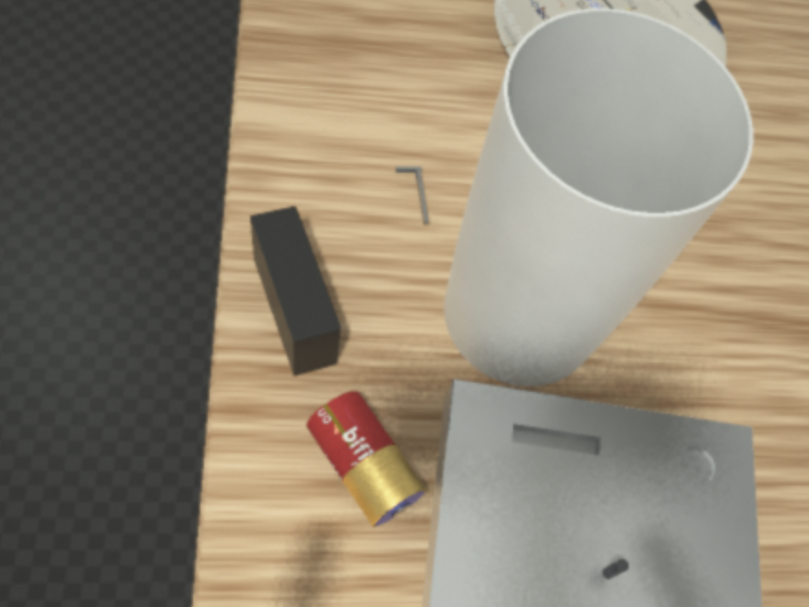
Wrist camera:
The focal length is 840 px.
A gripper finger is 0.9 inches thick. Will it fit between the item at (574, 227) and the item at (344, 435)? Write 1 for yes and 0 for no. 1
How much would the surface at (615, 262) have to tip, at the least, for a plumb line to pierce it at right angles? 89 degrees
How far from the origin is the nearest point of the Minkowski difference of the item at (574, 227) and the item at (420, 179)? 1.0 inches
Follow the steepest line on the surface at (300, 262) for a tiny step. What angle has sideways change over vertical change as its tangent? 90 degrees
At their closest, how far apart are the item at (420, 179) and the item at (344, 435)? 3.9 inches
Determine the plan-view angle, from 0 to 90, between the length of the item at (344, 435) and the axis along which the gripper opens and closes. 54 degrees
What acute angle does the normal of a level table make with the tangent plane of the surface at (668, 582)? 90 degrees
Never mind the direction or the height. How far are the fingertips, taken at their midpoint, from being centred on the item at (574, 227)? 7.2 inches
